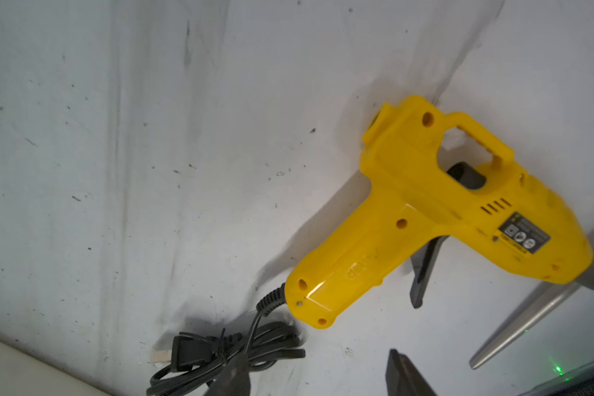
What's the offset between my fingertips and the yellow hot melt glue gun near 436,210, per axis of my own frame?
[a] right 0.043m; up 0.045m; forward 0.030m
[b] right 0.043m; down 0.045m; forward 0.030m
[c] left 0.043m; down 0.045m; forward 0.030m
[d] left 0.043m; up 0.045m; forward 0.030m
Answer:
a
